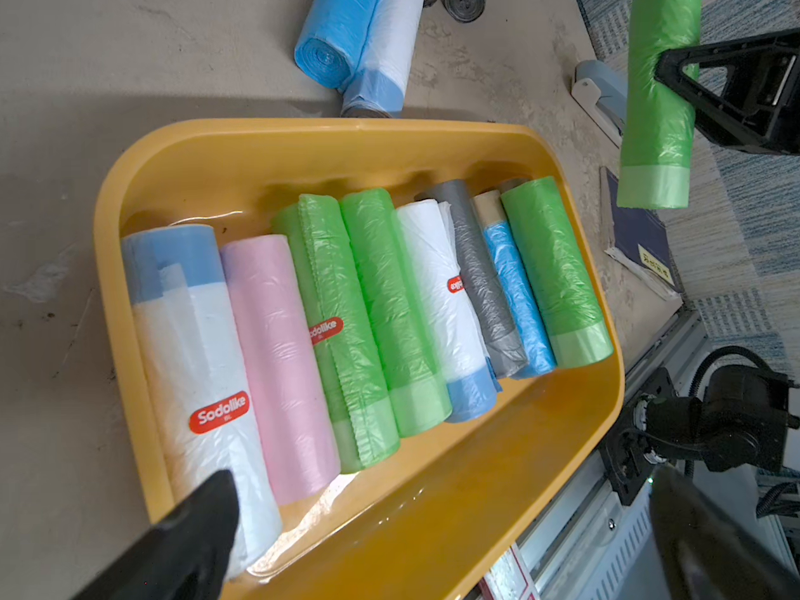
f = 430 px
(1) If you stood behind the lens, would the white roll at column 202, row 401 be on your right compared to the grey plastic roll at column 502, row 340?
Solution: no
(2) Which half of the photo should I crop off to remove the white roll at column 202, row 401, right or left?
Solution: left
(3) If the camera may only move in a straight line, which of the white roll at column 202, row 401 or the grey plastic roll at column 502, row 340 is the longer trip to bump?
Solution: the grey plastic roll
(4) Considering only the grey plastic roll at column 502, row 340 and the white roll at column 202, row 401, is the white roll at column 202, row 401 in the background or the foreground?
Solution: the foreground
